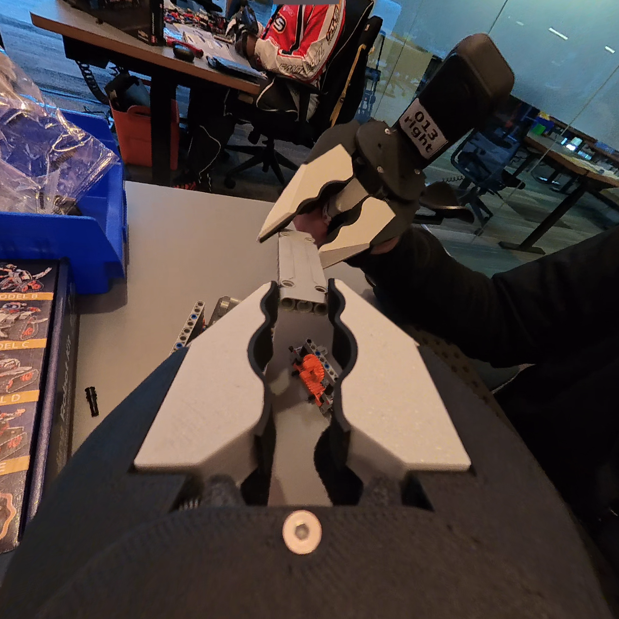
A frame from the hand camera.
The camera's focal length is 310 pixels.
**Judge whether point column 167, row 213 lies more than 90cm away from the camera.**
No.

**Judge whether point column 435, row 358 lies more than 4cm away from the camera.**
Yes.

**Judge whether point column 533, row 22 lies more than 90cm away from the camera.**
Yes.

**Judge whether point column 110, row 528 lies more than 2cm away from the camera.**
Yes.

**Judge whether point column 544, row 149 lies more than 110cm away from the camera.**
Yes.

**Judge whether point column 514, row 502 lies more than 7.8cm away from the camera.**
No.

